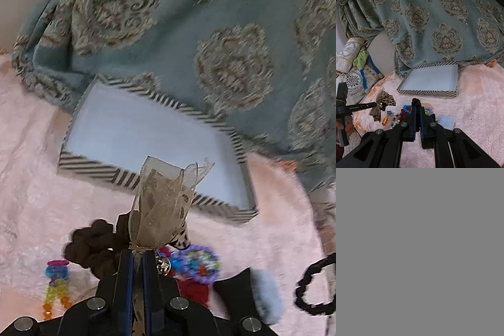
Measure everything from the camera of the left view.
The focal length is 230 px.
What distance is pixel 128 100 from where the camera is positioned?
0.45 m

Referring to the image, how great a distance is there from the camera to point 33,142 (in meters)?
0.29

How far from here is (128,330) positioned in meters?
0.06

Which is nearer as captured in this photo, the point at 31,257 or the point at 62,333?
the point at 62,333

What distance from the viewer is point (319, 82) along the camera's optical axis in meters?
0.57

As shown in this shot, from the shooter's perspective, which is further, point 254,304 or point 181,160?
point 181,160

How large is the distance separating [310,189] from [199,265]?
1.855 ft

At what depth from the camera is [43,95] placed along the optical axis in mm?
366

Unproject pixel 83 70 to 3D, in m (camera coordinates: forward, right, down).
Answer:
(0.419, -0.162, -0.201)

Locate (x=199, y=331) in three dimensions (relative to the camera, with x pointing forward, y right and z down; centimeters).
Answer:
(6.0, 1.1, 5.0)

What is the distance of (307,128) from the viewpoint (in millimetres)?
640

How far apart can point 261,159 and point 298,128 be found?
8.40 inches

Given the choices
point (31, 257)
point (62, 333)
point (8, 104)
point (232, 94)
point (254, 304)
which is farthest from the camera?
point (232, 94)

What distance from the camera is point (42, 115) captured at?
13.31 inches

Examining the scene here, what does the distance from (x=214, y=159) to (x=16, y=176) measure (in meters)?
0.37

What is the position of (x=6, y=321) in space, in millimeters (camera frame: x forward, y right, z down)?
(137, -143, 135)

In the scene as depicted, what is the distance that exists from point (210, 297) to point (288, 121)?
52.1cm

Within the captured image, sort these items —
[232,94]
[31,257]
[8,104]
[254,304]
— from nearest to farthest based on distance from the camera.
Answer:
1. [31,257]
2. [254,304]
3. [8,104]
4. [232,94]

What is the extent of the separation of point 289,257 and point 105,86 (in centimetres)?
50.1

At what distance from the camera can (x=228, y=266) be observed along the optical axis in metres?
0.32

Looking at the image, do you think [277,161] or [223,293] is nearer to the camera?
[223,293]

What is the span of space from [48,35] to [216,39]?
0.35 m

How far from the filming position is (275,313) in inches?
9.30
